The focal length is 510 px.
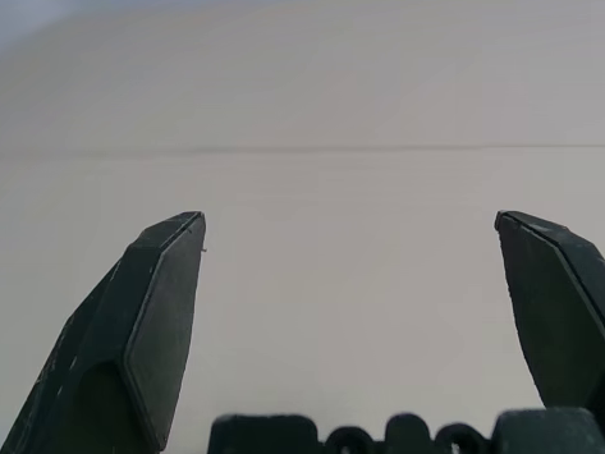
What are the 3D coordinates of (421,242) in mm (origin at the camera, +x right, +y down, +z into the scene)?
(87, 11, 370)

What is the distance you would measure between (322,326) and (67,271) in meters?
0.219

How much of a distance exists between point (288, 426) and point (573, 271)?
6.1cm

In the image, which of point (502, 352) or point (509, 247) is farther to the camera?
point (502, 352)

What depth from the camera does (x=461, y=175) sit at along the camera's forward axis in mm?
426

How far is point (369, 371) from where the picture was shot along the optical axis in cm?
29.5

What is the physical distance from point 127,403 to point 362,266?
0.286 meters

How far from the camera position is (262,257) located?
38.4 cm

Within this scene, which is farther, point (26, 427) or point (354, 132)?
point (354, 132)

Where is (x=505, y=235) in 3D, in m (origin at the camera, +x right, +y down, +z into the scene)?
(0.048, 0.002, 0.119)

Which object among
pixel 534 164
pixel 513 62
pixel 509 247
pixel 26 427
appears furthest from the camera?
pixel 513 62

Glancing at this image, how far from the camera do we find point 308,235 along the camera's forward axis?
39.5cm

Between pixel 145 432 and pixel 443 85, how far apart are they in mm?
548

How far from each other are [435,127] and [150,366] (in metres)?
0.452

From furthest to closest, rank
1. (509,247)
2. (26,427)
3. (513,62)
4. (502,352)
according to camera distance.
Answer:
(513,62)
(502,352)
(509,247)
(26,427)

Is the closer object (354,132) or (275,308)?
(275,308)

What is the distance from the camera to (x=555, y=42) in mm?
611

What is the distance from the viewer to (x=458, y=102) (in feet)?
1.720

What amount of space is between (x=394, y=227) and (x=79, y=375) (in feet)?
1.082

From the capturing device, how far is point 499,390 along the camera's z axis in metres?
0.272

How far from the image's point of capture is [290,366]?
1.001 feet

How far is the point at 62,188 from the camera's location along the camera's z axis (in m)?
0.514

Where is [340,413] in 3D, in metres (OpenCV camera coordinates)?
(0.021, 0.100, 0.277)
